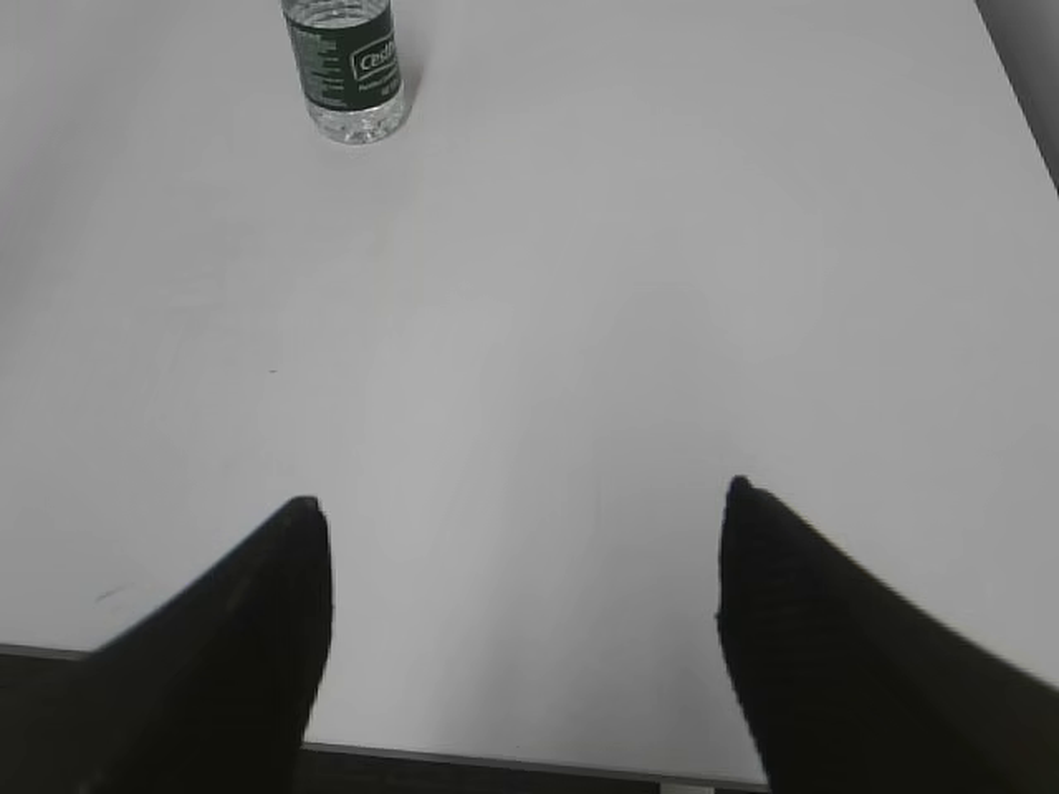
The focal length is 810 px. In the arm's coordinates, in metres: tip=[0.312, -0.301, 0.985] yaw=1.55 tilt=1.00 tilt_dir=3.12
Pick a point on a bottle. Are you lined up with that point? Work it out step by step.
Bottle: at (346, 65)
Going straight down, the gripper lands at: (511, 753)
Offset right in the image ~ -0.093 m
Offset up in the image ~ 0.352 m
Image right, in the arm's axes = (cos(yaw), sin(yaw)) = (cos(1.55), sin(1.55)) = (0.021, 1.000)
Image up, in the arm's axes = (-sin(yaw), cos(yaw)) = (-1.000, 0.021)
Move = offset right * image right + offset up * image up = -0.093 * (0.021, 1.000) + 0.352 * (-1.000, 0.021) = (-0.354, -0.086) m
New position = tip + move = (0.312, -0.301) + (-0.354, -0.086) = (-0.042, -0.387) m
Length of the move = sqrt((-0.354)**2 + (-0.086)**2) = 0.364 m
Lined up (within 0.02 m)? 0.364 >= 0.02, so no
